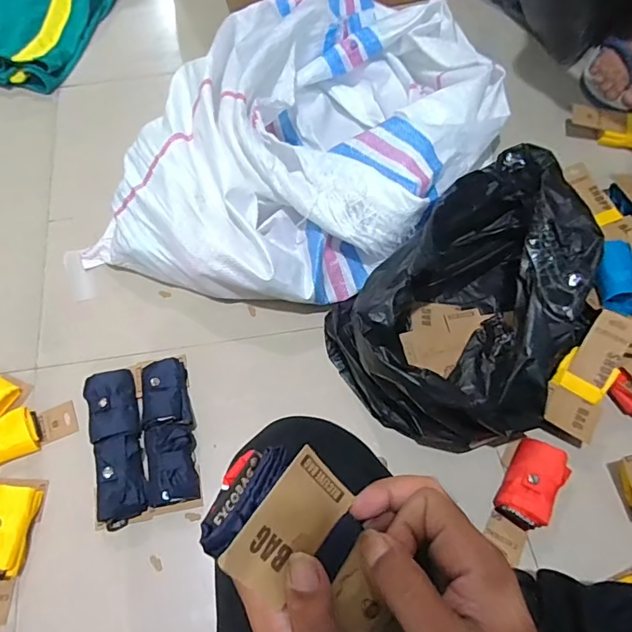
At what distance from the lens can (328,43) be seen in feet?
2.716

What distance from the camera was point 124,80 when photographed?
91.4cm

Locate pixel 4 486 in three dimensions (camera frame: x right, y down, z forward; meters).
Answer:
(-0.379, 0.207, 0.548)

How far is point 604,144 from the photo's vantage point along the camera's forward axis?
86.0 centimetres

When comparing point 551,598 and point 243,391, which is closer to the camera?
point 551,598

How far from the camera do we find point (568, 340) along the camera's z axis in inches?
24.15

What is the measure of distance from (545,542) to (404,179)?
0.475m

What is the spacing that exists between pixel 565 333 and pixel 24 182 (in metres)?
0.871

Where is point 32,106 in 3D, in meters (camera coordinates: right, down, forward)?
(-0.531, -0.391, 0.873)

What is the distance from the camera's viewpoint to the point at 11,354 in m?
0.671

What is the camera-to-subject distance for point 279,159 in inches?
25.67

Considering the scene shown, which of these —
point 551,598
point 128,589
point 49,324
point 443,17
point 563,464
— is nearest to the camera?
point 551,598

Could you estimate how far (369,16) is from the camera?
2.790 ft

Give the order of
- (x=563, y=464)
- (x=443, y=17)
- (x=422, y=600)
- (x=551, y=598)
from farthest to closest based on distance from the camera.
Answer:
(x=443, y=17)
(x=563, y=464)
(x=551, y=598)
(x=422, y=600)

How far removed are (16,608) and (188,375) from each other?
33.3 centimetres

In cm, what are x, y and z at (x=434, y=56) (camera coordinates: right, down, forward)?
(19.3, -42.5, 82.7)

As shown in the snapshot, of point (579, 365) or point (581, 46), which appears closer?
point (579, 365)

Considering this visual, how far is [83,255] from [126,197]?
0.120 meters

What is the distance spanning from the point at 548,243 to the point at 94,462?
2.058ft

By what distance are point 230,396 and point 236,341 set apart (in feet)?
0.274

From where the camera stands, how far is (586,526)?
1.924ft

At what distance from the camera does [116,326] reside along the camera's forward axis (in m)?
0.691
